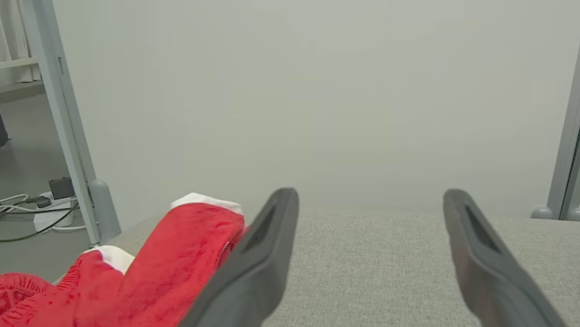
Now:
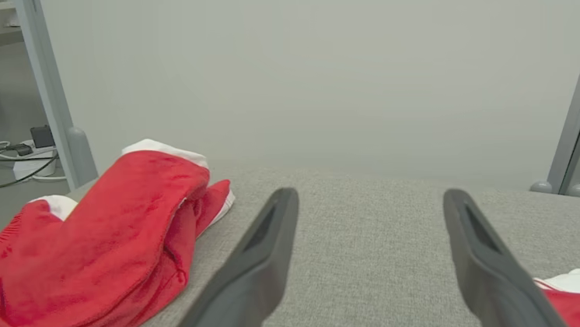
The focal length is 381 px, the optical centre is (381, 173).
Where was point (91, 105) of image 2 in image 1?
[113, 158]
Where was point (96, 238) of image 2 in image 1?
[157, 281]
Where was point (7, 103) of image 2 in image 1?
[21, 156]
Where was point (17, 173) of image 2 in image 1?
[37, 224]
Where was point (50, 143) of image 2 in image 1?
[68, 194]
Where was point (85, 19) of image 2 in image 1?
[109, 80]
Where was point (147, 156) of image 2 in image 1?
[194, 207]
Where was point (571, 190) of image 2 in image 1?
[570, 214]
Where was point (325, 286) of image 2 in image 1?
[352, 313]
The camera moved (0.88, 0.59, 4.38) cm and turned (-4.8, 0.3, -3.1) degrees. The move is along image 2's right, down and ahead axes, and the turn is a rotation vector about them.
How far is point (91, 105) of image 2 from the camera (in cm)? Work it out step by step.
Match in image 1: (113, 158)
Lens distortion: too large to triangulate
Estimated depth ≈ 75.2 cm
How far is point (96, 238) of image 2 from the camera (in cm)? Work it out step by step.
Match in image 1: (157, 281)
Lens distortion: too large to triangulate
Estimated depth ≈ 22.2 cm
